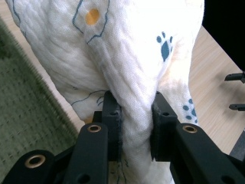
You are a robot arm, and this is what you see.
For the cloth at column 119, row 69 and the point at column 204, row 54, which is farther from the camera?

It would be the point at column 204, row 54.

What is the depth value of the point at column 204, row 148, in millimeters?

Roughly 61 mm.

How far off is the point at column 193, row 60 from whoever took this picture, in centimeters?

Depth: 48.3 cm.

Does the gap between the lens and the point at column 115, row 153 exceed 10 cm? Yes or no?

No

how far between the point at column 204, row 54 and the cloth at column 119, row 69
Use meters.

That's roughly 0.509 m.

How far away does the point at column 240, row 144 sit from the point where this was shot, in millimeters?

Roughly 1407 mm from the viewpoint.

